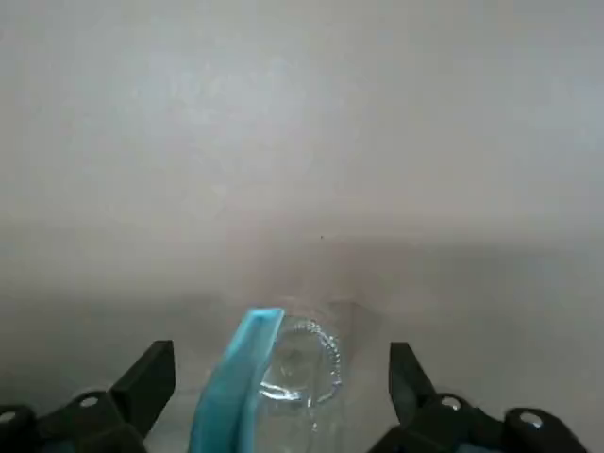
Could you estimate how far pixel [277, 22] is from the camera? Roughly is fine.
24 centimeters
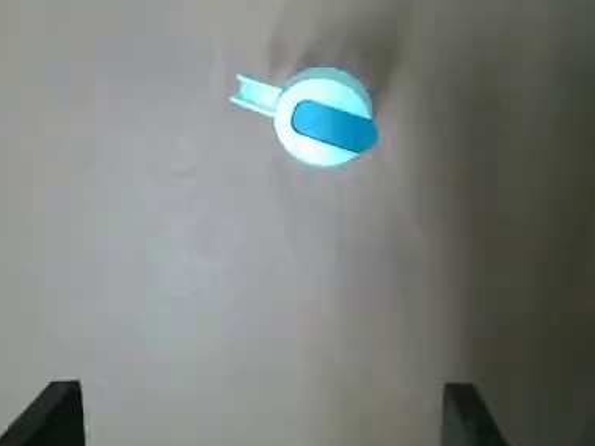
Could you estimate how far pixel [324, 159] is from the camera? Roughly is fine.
38 centimeters
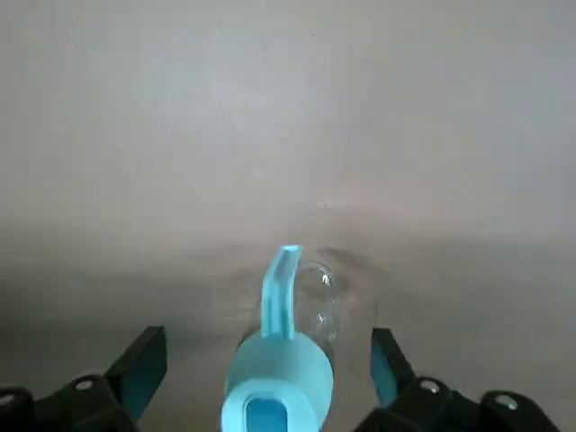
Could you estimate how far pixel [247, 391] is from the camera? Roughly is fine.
18 centimeters
